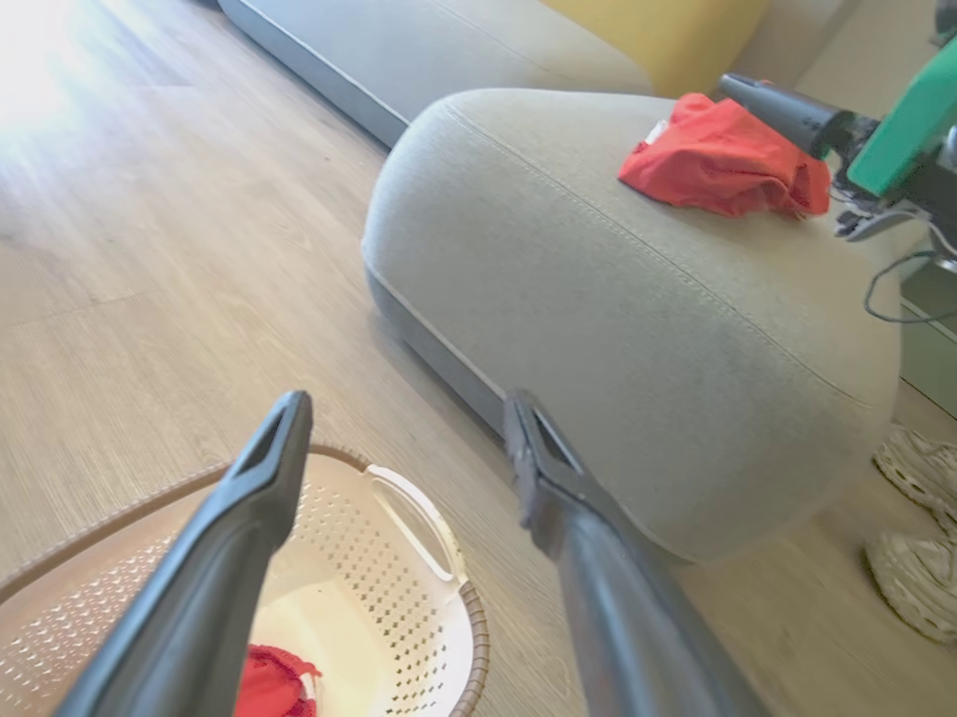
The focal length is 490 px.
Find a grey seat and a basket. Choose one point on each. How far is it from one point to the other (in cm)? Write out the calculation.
Grey seat: at (637, 329), depth ≈ 43.8 cm
Basket: at (407, 518), depth ≈ 38.2 cm
Difference across the image ≈ 25.5 cm
Depth difference = 43.8 - 38.2 = 5.6 cm
Distance = √(difference across the image² + depth difference²) = √(25.5² + 5.6²) = 26.1 cm
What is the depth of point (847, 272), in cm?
47.9
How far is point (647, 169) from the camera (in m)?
0.44
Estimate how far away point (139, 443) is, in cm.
50.6
